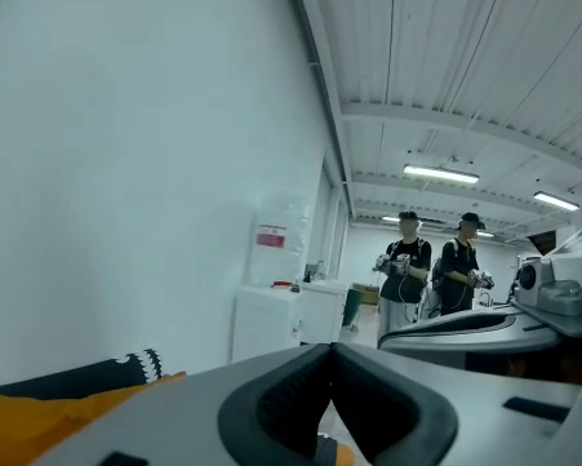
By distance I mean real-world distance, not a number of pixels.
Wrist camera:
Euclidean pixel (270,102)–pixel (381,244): 426 cm.
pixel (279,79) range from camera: 117 cm.
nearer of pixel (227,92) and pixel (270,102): Pixel (227,92).
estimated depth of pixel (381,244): 451 cm.
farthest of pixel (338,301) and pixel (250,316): Pixel (338,301).
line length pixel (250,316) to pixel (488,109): 303 cm.
